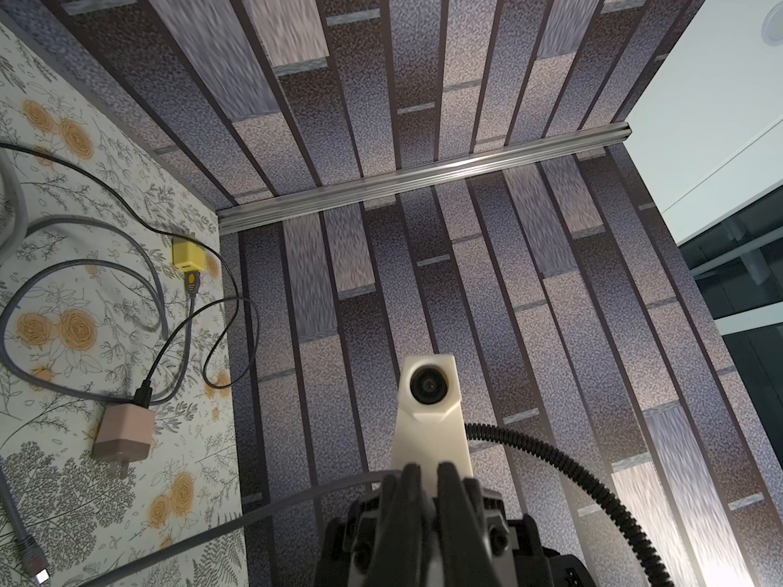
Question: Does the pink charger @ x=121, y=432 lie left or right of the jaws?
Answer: left

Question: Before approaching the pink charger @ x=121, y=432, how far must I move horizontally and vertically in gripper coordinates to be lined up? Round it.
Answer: left: 11 inches, then down: 7 inches

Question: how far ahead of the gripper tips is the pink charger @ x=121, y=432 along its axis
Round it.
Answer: 7 inches

